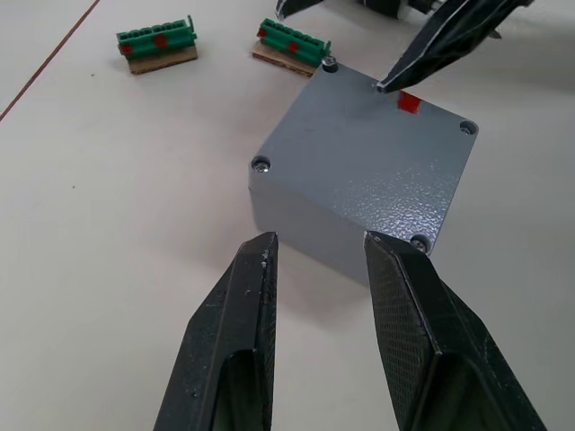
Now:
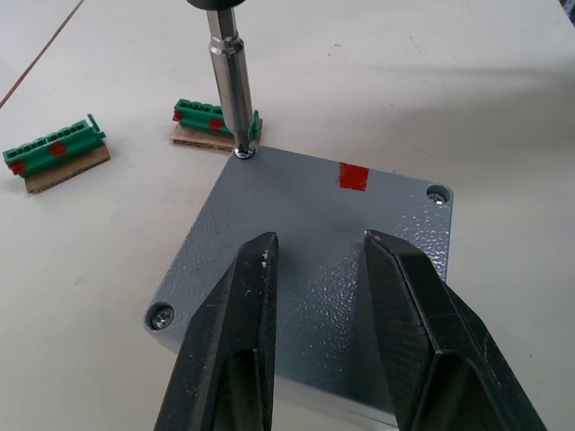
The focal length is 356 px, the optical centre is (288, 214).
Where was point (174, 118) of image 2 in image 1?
[258, 35]
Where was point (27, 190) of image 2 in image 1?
[130, 70]
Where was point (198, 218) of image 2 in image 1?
[291, 106]
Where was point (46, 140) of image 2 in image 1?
[151, 30]
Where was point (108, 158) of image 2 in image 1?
[196, 57]
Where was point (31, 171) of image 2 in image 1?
[136, 54]
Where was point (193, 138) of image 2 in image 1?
[270, 55]
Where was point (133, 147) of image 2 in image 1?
[217, 53]
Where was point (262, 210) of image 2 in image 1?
[338, 111]
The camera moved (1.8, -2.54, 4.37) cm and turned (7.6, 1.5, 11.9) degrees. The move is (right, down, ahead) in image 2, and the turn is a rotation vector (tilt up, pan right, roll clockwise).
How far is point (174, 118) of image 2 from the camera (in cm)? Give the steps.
In image 1: (258, 35)
Lens distortion: small
Without the rotation = (258, 35) rotated by (-7.6, -1.5, -11.9) degrees = (221, 100)
Parallax in x = 221 - 174 = 47 px
Pixels from centre = 221 - 288 = -67 px
Depth = (focal length * move right - pixels from centre * move ahead) / parallax = (356 * 1.8 - (-67) * 4.37) / 47 = (640.8 - (-292.79)) / 47 = 933.59 / 47 = 19.9 cm
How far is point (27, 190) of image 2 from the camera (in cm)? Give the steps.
In image 1: (130, 70)
Lens distortion: small
Without the rotation = (130, 70) rotated by (-7.6, -1.5, -11.9) degrees = (104, 156)
Parallax in x = 104 - 27 = 77 px
Pixels from centre = 104 - 288 = -184 px
Depth = (focal length * move right - pixels from centre * move ahead) / parallax = (356 * 1.8 - (-184) * 4.37) / 77 = (640.8 - (-804.08)) / 77 = 1444.88 / 77 = 18.8 cm
